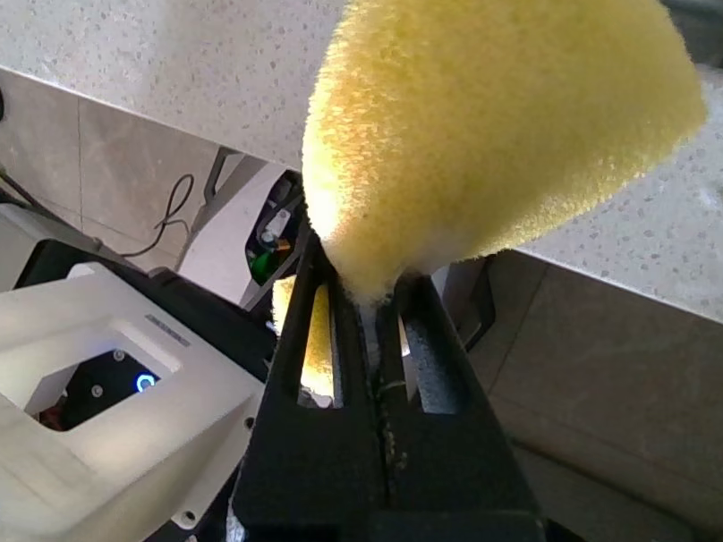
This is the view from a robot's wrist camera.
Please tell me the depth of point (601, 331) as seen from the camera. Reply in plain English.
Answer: About 1.22 m.
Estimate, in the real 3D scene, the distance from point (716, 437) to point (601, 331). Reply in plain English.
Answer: About 0.31 m apart.
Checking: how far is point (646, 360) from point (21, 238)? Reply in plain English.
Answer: Straight line: 1.16 m.
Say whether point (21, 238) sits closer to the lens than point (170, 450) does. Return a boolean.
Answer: False
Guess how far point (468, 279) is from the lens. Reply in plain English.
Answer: Roughly 1.09 m from the viewpoint.
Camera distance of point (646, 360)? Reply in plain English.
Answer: I'd estimate 1.21 m.
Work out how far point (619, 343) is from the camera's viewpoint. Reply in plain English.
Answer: The camera is 1.22 m from point (619, 343).
